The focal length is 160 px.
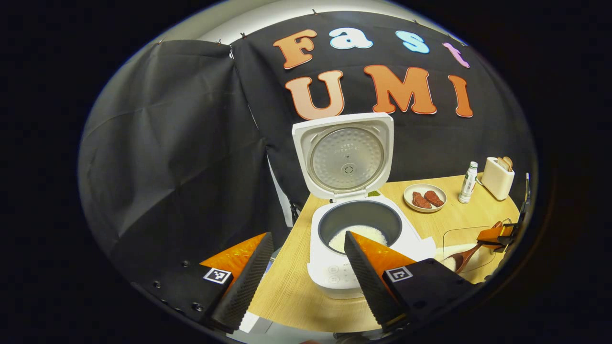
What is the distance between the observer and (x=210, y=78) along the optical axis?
0.52m

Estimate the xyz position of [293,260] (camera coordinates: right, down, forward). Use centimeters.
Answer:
(-4.3, 31.2, 42.0)

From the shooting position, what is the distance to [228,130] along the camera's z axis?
2.287ft

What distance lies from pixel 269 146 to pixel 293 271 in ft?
2.75

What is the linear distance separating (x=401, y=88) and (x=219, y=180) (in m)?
0.99

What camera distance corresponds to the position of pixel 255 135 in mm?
919

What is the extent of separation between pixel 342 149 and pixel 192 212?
23.46 inches

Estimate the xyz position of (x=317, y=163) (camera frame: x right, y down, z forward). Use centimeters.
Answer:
(2.6, -3.3, 37.5)

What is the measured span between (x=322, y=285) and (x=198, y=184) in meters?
0.60

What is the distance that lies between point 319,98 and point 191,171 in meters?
0.72

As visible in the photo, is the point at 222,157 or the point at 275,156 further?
the point at 275,156

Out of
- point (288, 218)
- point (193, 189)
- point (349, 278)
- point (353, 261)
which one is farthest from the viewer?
point (288, 218)

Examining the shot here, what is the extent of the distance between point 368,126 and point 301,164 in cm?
18.6

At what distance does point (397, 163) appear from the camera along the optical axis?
695mm

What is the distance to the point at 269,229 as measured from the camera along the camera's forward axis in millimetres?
1065

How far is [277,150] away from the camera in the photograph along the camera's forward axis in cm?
98.9

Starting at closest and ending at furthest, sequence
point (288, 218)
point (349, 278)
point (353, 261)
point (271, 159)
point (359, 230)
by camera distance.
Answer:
point (353, 261)
point (349, 278)
point (359, 230)
point (271, 159)
point (288, 218)

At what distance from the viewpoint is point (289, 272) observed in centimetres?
37.4

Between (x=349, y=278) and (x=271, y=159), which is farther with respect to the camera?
(x=271, y=159)

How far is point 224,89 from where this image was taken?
633 millimetres

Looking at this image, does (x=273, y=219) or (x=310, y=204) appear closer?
(x=310, y=204)

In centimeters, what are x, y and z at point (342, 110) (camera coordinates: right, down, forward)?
(17.9, -37.7, 70.1)

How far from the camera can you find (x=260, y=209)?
96.3cm
